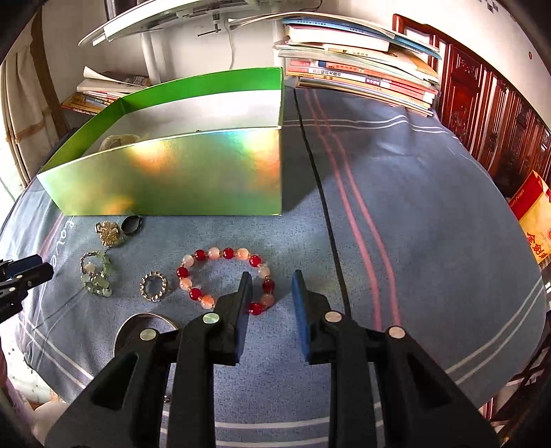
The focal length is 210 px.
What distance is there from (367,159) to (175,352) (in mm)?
233

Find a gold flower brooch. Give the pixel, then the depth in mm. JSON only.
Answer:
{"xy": [110, 232], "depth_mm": 146}

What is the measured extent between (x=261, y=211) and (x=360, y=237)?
76 millimetres

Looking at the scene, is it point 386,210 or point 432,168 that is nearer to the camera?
point 386,210

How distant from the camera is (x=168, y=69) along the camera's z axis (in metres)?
0.451

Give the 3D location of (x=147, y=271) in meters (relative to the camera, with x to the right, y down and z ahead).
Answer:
(-0.093, 0.035, 0.136)

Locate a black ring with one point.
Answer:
(132,224)

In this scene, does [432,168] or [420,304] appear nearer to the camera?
[420,304]

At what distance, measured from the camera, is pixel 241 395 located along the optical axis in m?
0.087

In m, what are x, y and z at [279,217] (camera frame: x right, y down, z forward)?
(0.005, -0.005, 0.162)

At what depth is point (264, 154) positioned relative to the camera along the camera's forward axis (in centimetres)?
11.7

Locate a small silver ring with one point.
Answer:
[154, 286]

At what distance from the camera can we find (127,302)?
0.393ft

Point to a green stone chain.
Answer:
(96,275)

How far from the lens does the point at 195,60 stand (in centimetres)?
44.5

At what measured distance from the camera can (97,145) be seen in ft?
0.722

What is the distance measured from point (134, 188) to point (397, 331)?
187mm

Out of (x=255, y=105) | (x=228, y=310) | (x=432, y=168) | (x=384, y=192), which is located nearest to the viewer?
(x=228, y=310)

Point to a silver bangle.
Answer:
(119, 335)

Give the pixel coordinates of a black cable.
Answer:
[321,192]

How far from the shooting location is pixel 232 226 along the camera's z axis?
6.26 inches

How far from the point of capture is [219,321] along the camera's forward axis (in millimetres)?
74

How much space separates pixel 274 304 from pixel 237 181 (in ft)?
0.265
